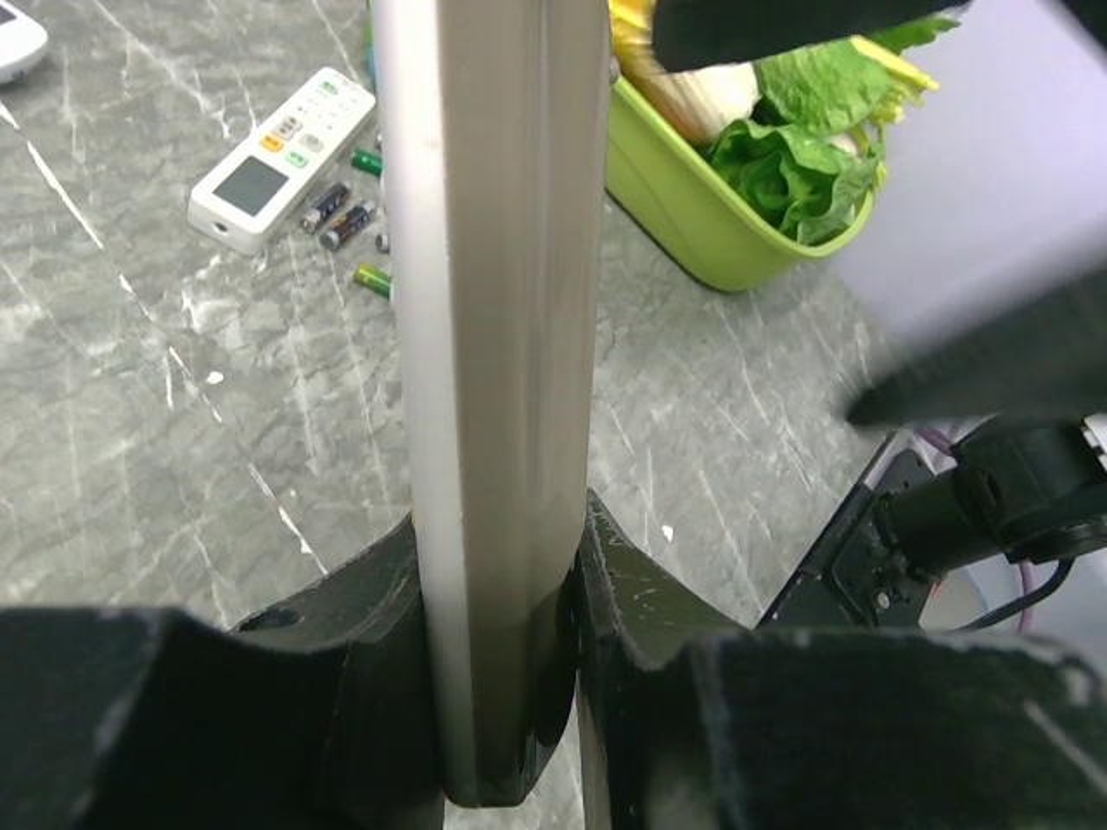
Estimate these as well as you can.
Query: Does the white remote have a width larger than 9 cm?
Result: No.
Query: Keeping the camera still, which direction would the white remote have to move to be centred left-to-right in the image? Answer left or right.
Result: right
